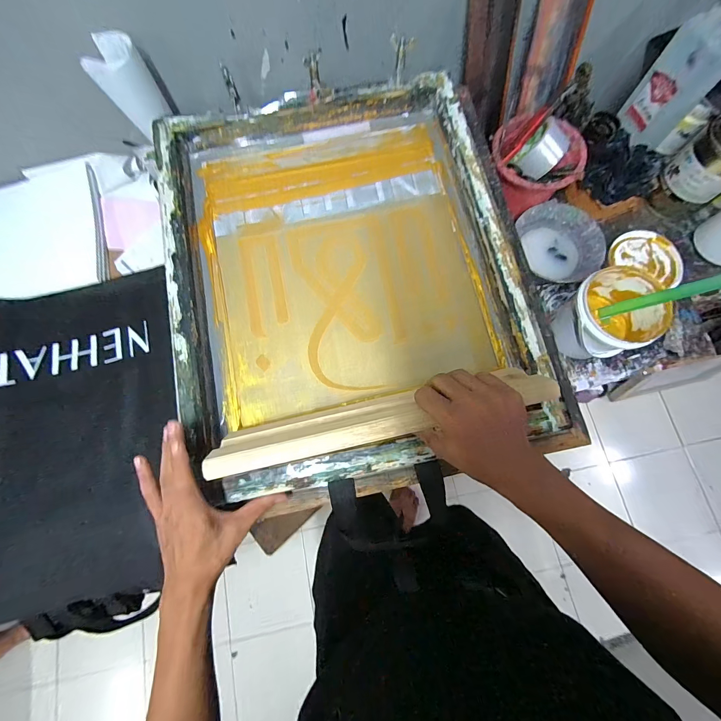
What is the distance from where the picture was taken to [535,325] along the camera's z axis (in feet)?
1.386

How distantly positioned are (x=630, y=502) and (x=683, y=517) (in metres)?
0.177

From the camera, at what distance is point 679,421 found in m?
1.292

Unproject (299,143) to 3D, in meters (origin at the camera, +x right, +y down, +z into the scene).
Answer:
(-0.097, -0.343, 0.529)

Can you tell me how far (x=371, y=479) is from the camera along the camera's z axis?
16.77 inches

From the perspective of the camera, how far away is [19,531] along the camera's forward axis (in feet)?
1.702

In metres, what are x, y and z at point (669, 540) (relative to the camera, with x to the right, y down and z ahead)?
(1.255, 0.730, 1.359)

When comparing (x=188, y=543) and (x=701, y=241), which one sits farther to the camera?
(x=701, y=241)

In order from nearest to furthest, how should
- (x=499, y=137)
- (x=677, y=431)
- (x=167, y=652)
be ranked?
(x=167, y=652) < (x=499, y=137) < (x=677, y=431)

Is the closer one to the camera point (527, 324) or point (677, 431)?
point (527, 324)

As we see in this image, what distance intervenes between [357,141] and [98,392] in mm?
607

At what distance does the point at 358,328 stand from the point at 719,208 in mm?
776

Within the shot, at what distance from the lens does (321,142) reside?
0.523 meters

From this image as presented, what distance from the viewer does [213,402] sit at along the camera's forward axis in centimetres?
43.3

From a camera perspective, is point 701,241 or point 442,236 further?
point 701,241

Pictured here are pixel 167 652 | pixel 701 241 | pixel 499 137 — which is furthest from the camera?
pixel 701 241

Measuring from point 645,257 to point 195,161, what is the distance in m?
0.813

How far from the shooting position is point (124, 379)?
586 millimetres

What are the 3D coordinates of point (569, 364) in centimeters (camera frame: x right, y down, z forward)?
(37.5, 0.8, 60.1)

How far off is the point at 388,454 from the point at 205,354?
0.274m

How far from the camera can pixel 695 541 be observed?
1297 mm

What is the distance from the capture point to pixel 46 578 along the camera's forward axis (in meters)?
0.541

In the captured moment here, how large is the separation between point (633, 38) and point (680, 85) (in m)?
0.165
